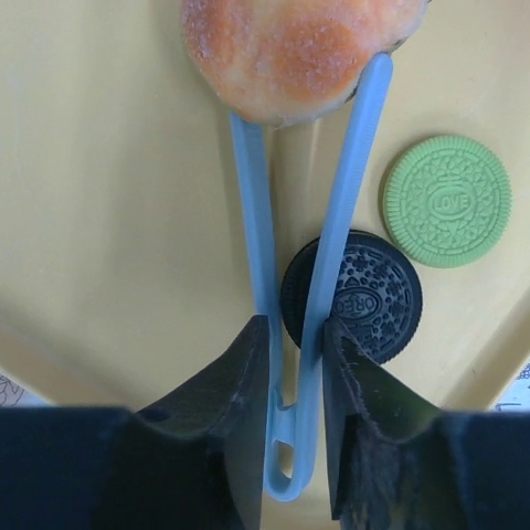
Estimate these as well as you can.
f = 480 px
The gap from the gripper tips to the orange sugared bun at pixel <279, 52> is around 7.9 cm.
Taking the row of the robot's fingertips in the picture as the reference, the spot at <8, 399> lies below it.
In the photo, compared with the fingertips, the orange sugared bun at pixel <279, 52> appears higher.
